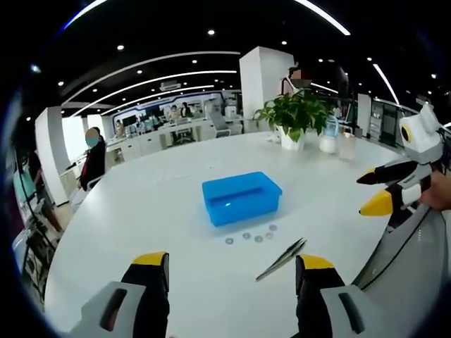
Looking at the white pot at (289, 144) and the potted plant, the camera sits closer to the potted plant.
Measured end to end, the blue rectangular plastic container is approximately 18.9cm.
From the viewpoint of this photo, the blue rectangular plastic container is 40.2cm away.
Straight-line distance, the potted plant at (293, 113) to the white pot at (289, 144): 21.5cm.
